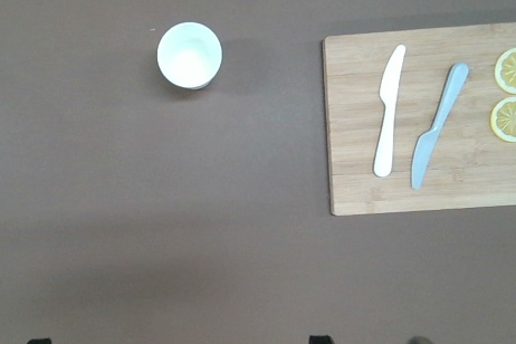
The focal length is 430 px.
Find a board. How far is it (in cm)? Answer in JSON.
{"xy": [447, 131], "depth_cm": 56.9}
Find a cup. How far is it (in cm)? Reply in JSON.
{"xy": [189, 54], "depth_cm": 54.9}
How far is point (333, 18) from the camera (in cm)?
57.8
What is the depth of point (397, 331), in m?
0.599
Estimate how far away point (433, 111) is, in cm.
56.7
